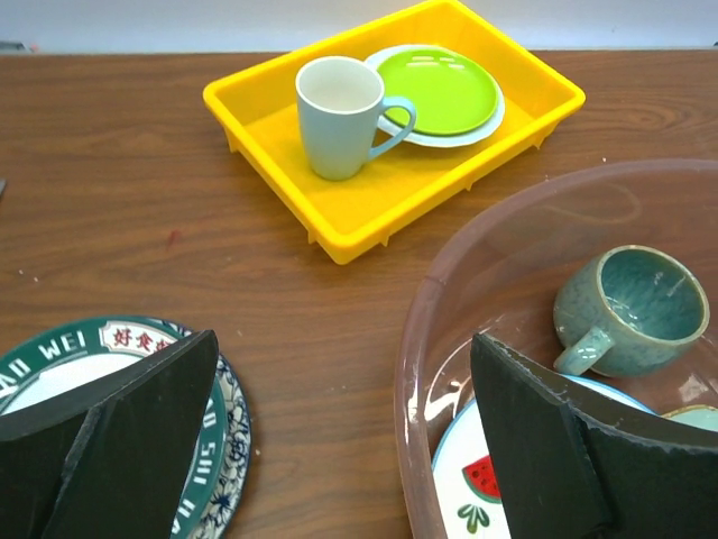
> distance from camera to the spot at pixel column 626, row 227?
14.4 in
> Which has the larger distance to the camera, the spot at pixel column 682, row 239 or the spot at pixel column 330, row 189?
the spot at pixel column 330, row 189
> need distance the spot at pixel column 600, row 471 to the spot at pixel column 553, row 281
14.9 in
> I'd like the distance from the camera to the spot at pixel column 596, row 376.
15.5 in
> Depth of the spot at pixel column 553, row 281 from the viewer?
16.5 in
